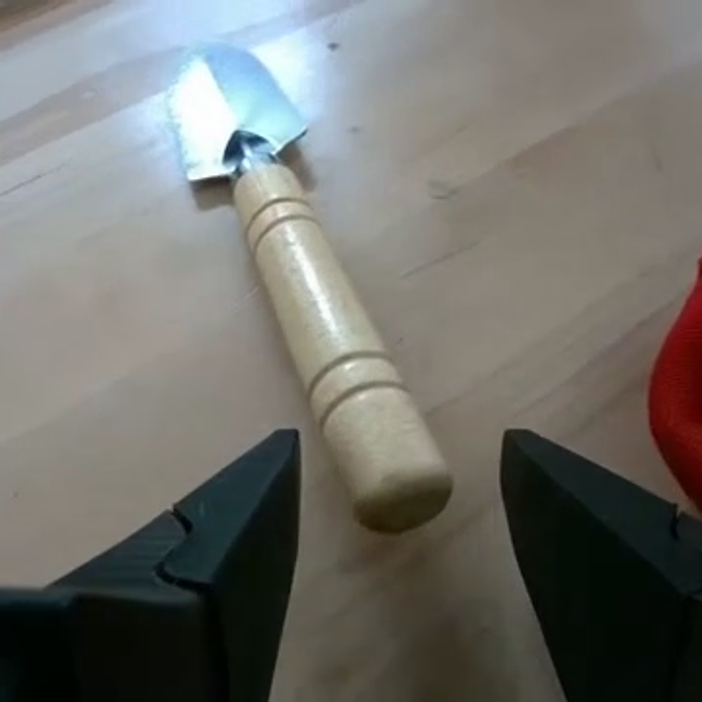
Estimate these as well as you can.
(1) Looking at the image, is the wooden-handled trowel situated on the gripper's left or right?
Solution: left
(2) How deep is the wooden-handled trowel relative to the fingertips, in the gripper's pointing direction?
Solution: 11 centimeters
